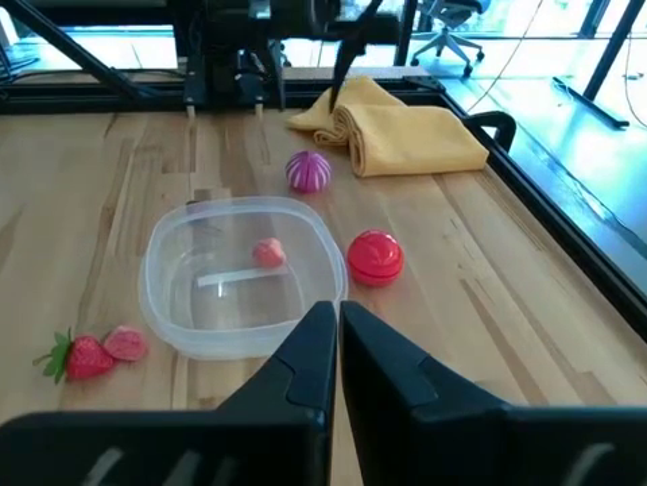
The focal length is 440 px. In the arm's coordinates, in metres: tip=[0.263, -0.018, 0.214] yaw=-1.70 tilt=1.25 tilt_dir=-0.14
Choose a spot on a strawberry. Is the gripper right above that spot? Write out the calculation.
Strawberry: at (80, 357)
Going straight down, the gripper lands: below the picture
Gap right in the picture ≈ -0.170 m
Gap up in the picture ≈ 0.131 m
Picture right, in the arm's axes = (cos(yaw), sin(yaw)) = (cos(-1.70), sin(-1.70)) = (-0.129, -0.992)
Picture up, in the arm's axes = (-sin(yaw), cos(yaw)) = (0.992, -0.129)
Move = gap right × picture right + gap up × picture up = -0.170 × (-0.129, -0.992) + 0.131 × (0.992, -0.129) = (0.152, 0.152) m
Target = tip + move = (0.263, -0.018) + (0.152, 0.152) = (0.415, 0.134) m
Distance to move = √(0.152² + 0.152²) = 0.215 m
Lined up (within 0.02 m)? 0.215 ≥ 0.02, so no
